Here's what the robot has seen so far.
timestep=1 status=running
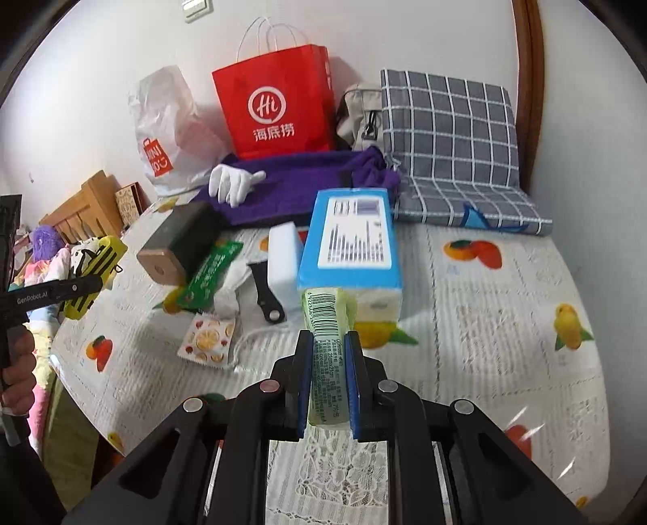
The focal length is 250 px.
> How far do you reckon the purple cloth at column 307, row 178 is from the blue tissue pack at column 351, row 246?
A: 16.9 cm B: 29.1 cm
B
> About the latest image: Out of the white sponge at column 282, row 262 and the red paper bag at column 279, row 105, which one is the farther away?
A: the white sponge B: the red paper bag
B
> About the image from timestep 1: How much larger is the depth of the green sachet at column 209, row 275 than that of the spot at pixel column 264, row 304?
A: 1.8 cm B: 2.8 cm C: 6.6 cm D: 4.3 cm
D
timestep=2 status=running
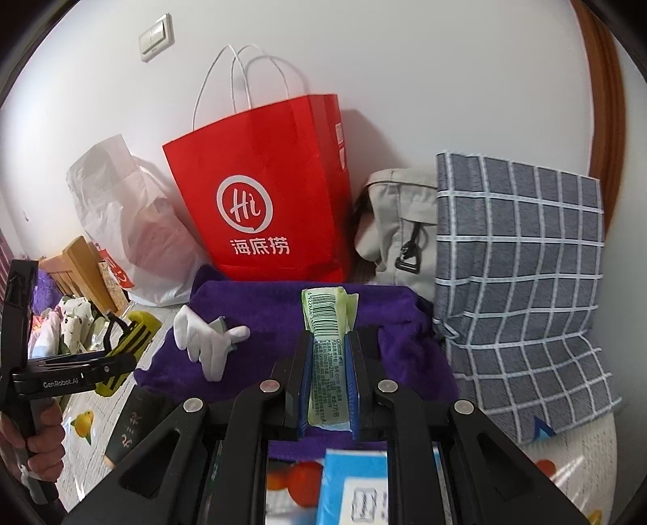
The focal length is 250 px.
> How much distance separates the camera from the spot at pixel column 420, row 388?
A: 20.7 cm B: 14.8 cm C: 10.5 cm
A
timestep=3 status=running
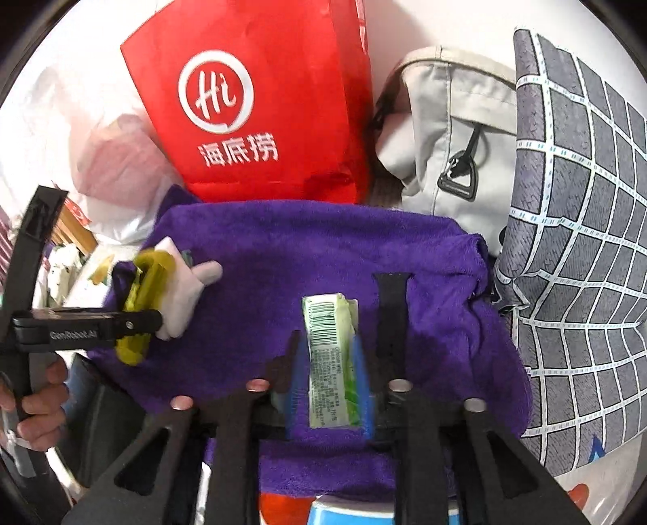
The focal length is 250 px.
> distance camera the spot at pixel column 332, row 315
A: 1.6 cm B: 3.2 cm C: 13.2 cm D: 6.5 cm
C
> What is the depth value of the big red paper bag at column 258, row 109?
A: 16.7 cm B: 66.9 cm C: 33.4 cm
A
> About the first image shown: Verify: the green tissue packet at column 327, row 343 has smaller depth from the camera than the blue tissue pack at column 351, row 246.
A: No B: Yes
B
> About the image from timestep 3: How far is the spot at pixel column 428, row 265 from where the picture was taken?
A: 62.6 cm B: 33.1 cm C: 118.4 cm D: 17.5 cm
D
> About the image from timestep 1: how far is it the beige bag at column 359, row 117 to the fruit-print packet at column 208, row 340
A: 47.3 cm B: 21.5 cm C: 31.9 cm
A
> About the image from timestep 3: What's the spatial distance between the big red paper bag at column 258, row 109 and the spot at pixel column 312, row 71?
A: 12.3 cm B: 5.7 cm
B
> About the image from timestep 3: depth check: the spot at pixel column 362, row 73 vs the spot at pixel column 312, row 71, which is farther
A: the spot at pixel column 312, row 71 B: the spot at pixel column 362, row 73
B
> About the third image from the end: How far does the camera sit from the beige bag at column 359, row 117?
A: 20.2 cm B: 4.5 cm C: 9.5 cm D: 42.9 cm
D
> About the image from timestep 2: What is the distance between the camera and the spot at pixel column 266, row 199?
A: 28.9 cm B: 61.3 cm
A
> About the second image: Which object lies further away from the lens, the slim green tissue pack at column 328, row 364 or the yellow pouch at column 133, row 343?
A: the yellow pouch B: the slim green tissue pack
A
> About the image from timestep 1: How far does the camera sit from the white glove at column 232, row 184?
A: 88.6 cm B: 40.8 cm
B
